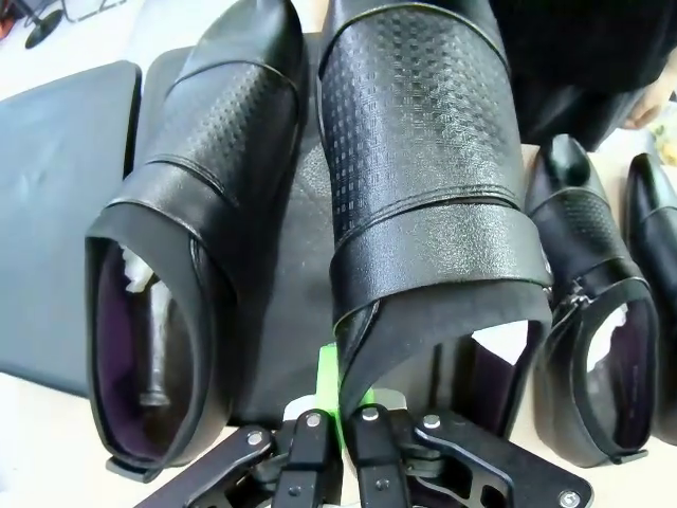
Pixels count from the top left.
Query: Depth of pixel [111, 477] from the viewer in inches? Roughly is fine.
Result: 11
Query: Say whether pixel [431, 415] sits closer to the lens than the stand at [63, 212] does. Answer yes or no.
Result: Yes.
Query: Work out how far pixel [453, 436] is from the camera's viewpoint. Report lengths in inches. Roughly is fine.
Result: 4
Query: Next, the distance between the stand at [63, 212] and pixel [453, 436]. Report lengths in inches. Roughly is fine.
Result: 11
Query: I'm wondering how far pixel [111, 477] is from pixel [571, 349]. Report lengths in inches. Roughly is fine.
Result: 16
